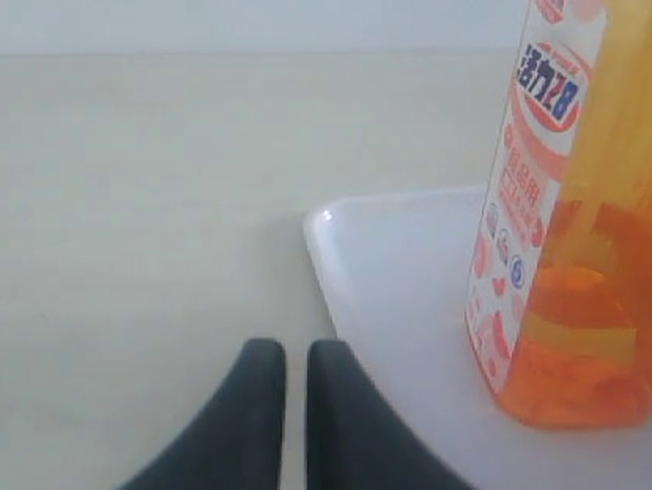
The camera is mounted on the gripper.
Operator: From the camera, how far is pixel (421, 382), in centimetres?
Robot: ~34.7 centimetres.
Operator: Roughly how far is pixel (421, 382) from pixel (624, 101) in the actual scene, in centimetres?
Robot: ~15.6 centimetres.
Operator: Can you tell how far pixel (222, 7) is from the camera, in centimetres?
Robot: ~62.1 centimetres.
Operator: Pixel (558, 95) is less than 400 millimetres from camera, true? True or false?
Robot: True.
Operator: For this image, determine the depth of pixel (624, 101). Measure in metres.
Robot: ~0.243 metres.
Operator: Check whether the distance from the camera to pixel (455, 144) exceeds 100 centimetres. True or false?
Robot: False.
